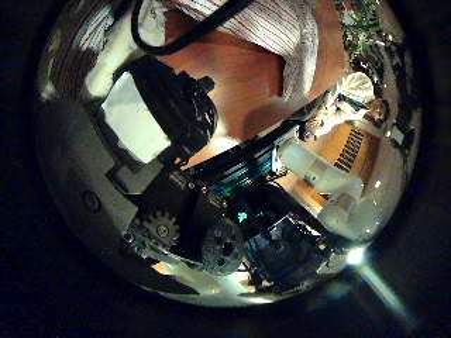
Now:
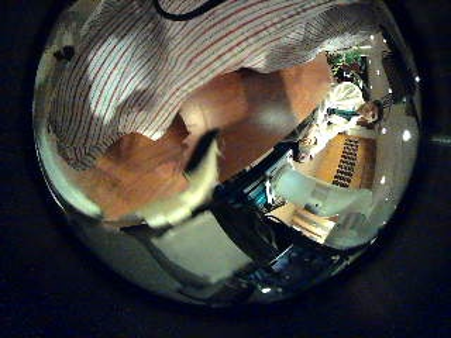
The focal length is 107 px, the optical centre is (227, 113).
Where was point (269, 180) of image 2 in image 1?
[276, 149]
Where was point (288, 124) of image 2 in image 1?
[298, 101]
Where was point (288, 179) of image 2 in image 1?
[292, 150]
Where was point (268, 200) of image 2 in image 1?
[272, 168]
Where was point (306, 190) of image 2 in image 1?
[306, 163]
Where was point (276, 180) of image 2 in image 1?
[282, 150]
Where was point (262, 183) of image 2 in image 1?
[270, 152]
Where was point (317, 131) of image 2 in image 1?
[325, 114]
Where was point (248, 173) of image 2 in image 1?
[258, 142]
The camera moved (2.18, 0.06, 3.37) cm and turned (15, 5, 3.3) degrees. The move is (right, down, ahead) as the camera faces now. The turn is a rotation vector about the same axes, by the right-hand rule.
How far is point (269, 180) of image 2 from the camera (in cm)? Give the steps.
In image 1: (276, 149)
Lens distortion: too large to triangulate
Depth ~ 25.9 cm
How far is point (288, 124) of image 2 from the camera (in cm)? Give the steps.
In image 1: (298, 101)
Lens distortion: too large to triangulate
Depth ~ 19.3 cm
